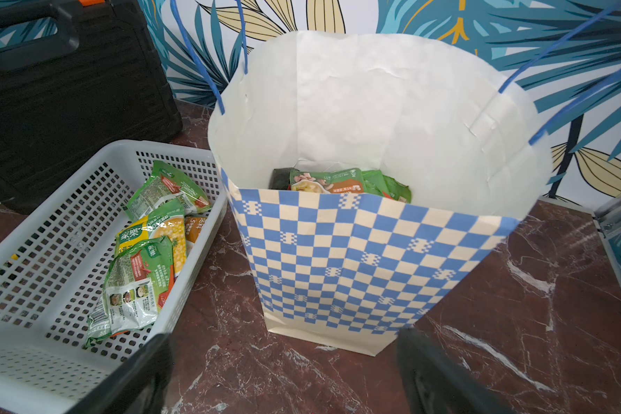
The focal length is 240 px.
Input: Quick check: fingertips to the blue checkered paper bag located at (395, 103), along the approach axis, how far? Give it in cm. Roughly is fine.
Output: 30 cm along the approach axis.
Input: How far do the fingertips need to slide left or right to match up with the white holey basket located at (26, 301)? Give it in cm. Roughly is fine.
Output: Just about 37 cm left.
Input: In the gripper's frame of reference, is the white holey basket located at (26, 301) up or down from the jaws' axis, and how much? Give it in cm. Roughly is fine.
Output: The gripper should go 17 cm down.
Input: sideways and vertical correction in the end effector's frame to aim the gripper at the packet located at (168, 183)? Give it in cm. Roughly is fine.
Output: Move 23 cm left and 8 cm down.
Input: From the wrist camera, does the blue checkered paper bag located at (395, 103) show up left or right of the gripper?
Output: I'd say right.
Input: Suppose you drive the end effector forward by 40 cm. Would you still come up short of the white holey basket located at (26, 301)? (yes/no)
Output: No.
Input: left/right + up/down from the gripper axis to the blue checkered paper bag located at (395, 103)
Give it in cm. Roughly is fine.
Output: Shift 15 cm right and 6 cm up.
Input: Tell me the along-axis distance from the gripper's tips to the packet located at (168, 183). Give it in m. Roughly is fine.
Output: The packet located at (168, 183) is 0.37 m ahead.
